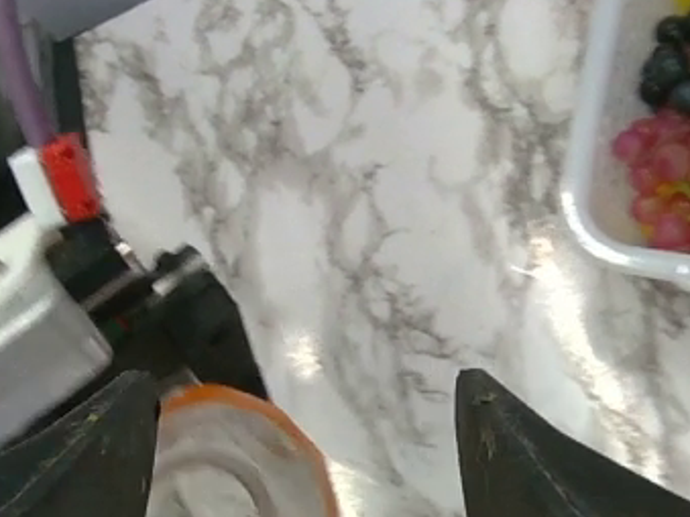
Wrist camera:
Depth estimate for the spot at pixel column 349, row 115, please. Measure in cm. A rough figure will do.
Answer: around 58 cm
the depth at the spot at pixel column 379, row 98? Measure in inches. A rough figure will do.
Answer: around 23 in
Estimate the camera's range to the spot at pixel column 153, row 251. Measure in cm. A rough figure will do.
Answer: around 60 cm
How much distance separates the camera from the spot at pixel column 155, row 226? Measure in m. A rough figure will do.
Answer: around 0.60 m
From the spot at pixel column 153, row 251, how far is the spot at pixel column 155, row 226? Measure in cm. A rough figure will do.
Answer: around 2 cm
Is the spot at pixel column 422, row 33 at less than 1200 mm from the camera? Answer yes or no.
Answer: yes
